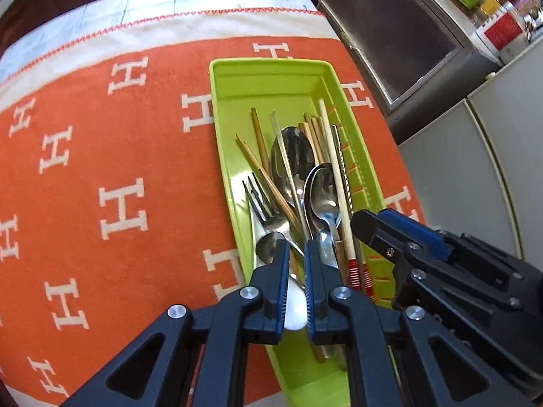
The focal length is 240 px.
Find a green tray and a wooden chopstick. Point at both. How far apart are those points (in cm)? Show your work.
Green tray: pixel (289, 86), depth ≈ 23.0 cm
Wooden chopstick: pixel (278, 198), depth ≈ 18.7 cm
Gap in the image plane ≈ 11.1 cm
Depth gap = 23.0 - 18.7 = 4.3 cm
Distance = sqrt(gap in the image plane^2 + depth gap^2) = sqrt(11.1^2 + 4.3^2) = 11.9 cm
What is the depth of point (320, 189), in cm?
19.7
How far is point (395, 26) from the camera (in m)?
0.527
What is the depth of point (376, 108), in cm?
28.4
